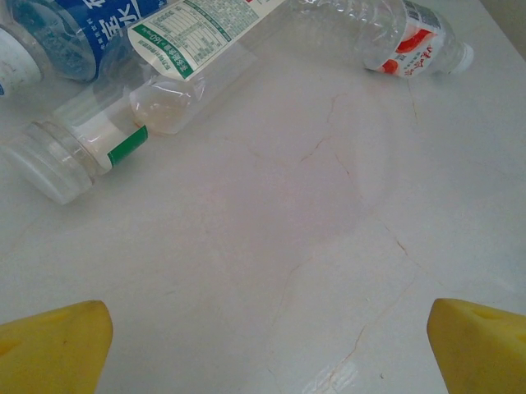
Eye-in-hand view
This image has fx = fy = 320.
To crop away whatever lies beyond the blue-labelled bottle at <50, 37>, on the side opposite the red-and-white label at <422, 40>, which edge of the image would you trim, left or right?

Left

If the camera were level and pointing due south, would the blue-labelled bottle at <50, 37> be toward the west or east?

East

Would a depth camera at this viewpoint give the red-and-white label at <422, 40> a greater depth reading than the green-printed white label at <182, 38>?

Yes

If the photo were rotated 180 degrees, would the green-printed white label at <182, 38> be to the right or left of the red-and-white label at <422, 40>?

Right

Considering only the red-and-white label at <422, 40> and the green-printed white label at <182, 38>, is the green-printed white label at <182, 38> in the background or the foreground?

The foreground

